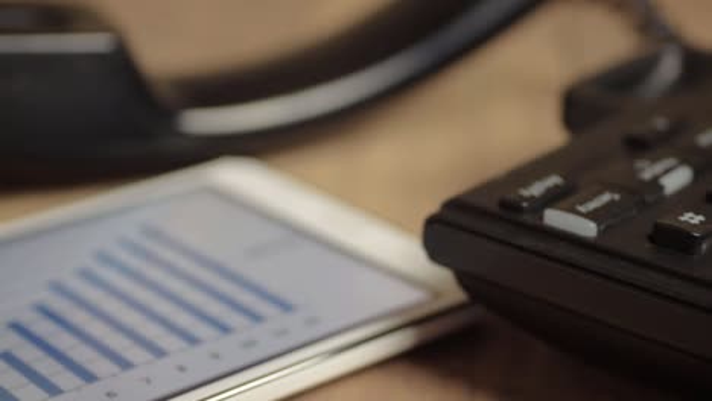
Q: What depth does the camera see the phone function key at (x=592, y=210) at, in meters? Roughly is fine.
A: Along the camera's viewing axis, the phone function key at (x=592, y=210) is 0.30m out.
